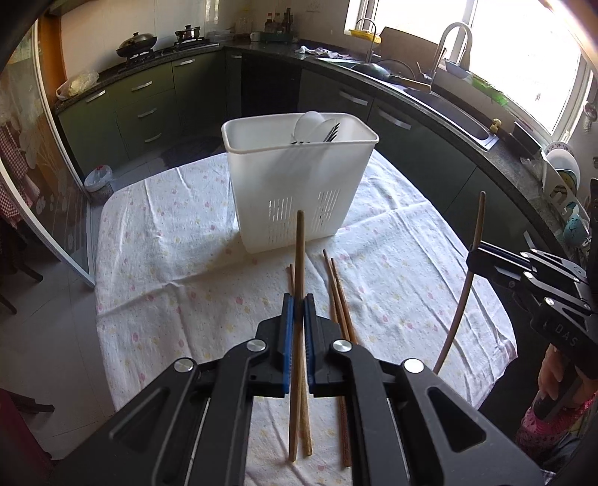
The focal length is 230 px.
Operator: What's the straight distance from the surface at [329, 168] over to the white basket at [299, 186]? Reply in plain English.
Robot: Best guess: 3.4 cm.
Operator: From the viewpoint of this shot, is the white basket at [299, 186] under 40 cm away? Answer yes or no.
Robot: yes
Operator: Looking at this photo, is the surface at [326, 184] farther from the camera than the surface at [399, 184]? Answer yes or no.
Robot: no
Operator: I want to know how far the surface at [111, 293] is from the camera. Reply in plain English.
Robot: 23.3 cm.
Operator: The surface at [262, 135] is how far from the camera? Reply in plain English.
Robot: Roughly 21.4 cm from the viewpoint.
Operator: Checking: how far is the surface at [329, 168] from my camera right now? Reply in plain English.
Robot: It's about 20.6 cm away.
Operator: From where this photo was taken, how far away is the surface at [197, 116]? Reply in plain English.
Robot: The depth is 148.4 cm.
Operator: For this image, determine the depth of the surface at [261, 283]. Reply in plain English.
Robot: Close to 27.2 cm.
